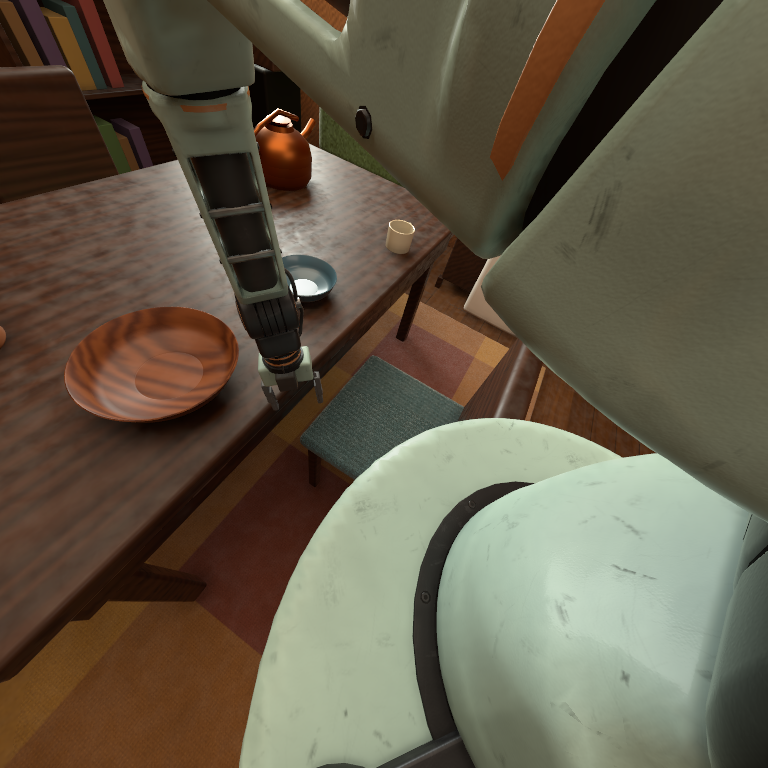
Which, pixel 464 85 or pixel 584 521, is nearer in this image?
pixel 464 85

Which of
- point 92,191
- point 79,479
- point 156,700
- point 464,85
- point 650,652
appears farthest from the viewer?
point 92,191

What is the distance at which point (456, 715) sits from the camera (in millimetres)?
134

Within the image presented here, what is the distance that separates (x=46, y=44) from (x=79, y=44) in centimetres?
15.8

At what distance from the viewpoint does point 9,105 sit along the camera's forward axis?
1.03 meters

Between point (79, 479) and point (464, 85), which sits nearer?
point (464, 85)

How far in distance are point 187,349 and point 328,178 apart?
3.391 ft

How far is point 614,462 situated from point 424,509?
10.7 cm

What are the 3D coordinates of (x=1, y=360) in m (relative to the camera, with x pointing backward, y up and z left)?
(-0.587, 0.045, 0.736)

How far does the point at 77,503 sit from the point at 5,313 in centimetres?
49.4

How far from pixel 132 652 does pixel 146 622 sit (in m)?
0.07

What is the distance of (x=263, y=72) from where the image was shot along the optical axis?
1733 mm

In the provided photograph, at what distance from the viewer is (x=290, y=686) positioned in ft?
0.46

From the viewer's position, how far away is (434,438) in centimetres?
22.8

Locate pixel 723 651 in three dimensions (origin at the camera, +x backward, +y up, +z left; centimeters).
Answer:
(-5.4, -4.8, -6.0)

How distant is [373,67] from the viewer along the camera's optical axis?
2.39 inches

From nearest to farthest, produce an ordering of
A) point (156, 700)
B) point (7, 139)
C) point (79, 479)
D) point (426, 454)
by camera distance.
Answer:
point (426, 454) → point (79, 479) → point (156, 700) → point (7, 139)

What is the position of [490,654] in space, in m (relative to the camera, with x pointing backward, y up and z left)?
(-0.107, -0.095, -0.037)

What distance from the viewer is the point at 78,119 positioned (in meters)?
1.18

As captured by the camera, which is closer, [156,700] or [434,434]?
[434,434]

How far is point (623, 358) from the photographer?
44 mm

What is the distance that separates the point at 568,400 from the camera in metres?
1.87

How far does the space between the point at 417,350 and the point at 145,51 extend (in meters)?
1.70
